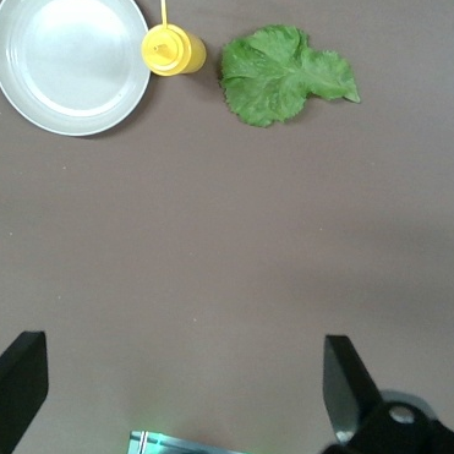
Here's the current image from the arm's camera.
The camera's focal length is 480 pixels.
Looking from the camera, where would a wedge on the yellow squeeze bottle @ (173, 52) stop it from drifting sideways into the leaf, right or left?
right
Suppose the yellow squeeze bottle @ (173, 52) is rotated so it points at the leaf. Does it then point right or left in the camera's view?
right
